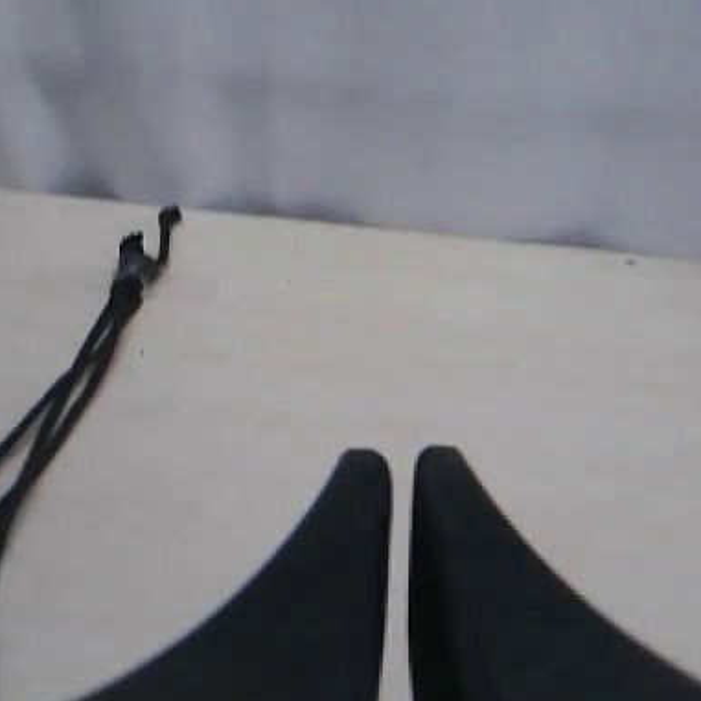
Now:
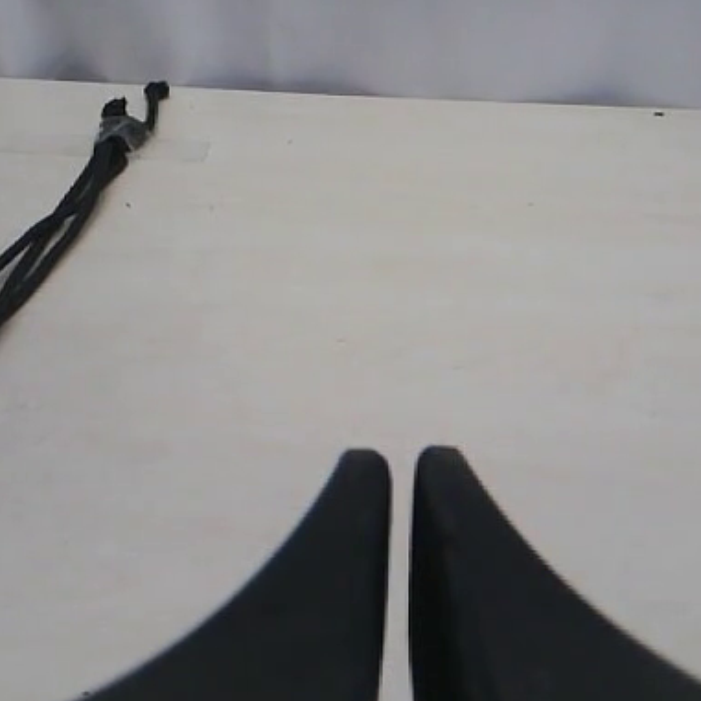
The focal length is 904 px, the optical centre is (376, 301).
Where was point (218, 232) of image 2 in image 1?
[225, 386]
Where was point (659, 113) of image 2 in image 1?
[632, 260]
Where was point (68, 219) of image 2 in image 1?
[89, 368]
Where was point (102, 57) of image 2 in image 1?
[116, 174]
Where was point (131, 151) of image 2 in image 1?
[145, 289]
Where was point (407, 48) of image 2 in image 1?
[404, 187]
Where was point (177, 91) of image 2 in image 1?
[189, 214]
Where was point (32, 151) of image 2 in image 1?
[53, 283]
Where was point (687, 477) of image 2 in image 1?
hidden
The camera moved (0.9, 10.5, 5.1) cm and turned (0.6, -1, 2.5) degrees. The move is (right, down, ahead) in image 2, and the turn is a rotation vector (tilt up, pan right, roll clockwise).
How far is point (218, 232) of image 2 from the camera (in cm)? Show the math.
Same point in image 1: (225, 386)
Lens distortion: small
With the camera's turn undone = (225, 386) rotated by (-0.6, 1, -2.5) degrees = (245, 401)
Parallax in y = 401 - 232 = 169 px
Pixels from centre = 401 - 301 = 100 px
Depth = (focal length * move down - pixels from centre * move ahead) / parallax = (904 * 10.5 - 100 * 5.1) / 169 = (9492 - 510) / 169 = 8982 / 169 = 53.1 cm
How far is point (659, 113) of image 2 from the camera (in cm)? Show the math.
Same point in image 1: (632, 260)
Lens distortion: small
With the camera's turn undone = (632, 260) rotated by (-0.6, 1, -2.5) degrees = (647, 258)
Parallax in y = 258 - 113 = 145 px
Pixels from centre = 258 - 301 = -43 px
Depth = (focal length * move down - pixels from centre * move ahead) / parallax = (904 * 10.5 - (-43) * 5.1) / 145 = (9492 - (-219.3)) / 145 = 9711.3 / 145 = 67.0 cm
